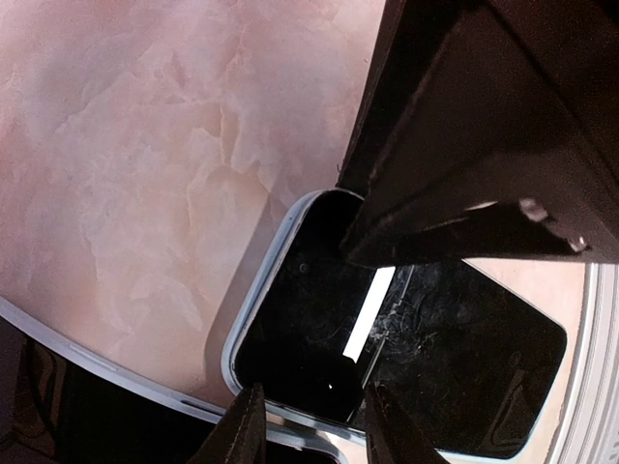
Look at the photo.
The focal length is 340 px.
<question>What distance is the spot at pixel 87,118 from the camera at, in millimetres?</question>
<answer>104 millimetres.</answer>
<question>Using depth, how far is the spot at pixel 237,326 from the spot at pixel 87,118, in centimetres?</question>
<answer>9.4 centimetres.</answer>
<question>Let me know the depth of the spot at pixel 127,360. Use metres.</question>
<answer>0.097 metres.</answer>
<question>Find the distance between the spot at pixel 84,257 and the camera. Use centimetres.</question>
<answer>9.8 centimetres.</answer>
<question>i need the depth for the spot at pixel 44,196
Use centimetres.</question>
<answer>9.6 centimetres.</answer>
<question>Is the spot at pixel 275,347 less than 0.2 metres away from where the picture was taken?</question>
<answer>Yes.</answer>
